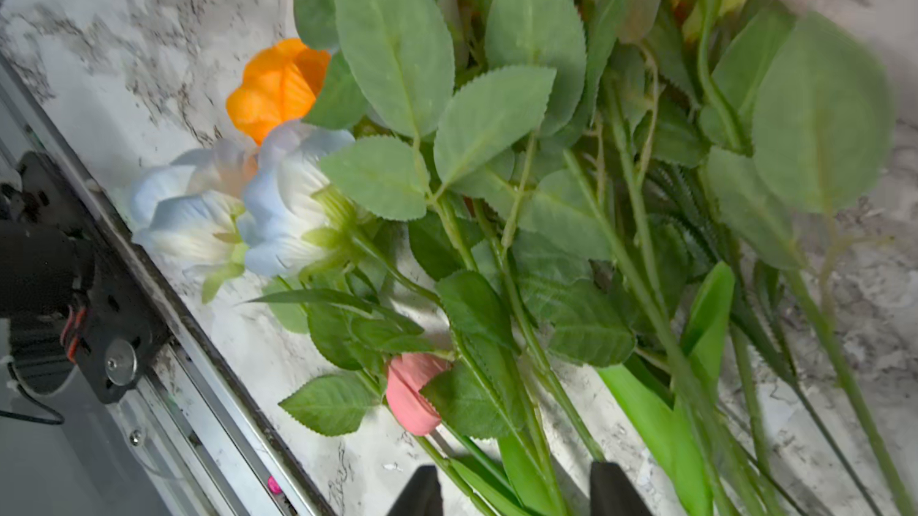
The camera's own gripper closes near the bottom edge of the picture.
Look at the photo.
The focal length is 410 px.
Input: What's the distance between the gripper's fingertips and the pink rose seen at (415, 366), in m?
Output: 0.121
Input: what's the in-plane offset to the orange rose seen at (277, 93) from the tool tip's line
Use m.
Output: left by 0.120 / up by 0.064
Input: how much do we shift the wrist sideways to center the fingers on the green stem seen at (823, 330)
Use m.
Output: right by 0.138
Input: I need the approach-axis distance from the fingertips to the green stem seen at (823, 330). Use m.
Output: 0.087
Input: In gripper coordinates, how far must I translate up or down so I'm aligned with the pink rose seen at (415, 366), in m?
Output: down by 0.050
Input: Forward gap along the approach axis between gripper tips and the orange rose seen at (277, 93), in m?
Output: 0.162
